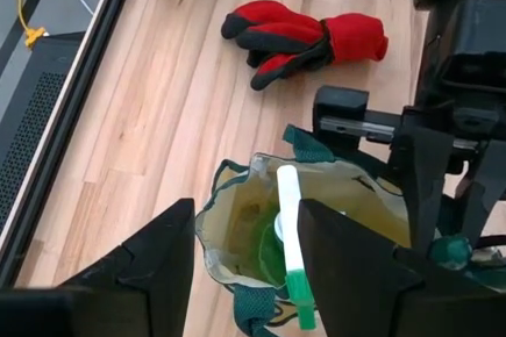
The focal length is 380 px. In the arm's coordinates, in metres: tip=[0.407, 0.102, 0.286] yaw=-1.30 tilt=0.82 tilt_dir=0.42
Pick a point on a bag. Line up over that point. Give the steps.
Bag: pixel (243, 256)
Spot straight below the gripper: (267, 281)
Offset right in the image: about -0.016 m
Offset up in the image: about 0.018 m
Image right, in the arm's axes = (cos(yaw), sin(yaw)) = (cos(-1.30), sin(-1.30)) = (0.267, -0.964)
Image up, in the arm's axes = (-sin(yaw), cos(yaw)) = (0.964, 0.267)
Move = offset right * image right + offset up * image up = -0.016 * (0.267, -0.964) + 0.018 * (0.964, 0.267) = (0.013, 0.020) m
Goal = tip + move = (0.407, 0.102) + (0.013, 0.020) = (0.420, 0.122) m
Distance to move = sqrt(0.013^2 + 0.020^2) = 0.024 m
Already lined up (within 0.02 m)? 0.024 >= 0.02, so no
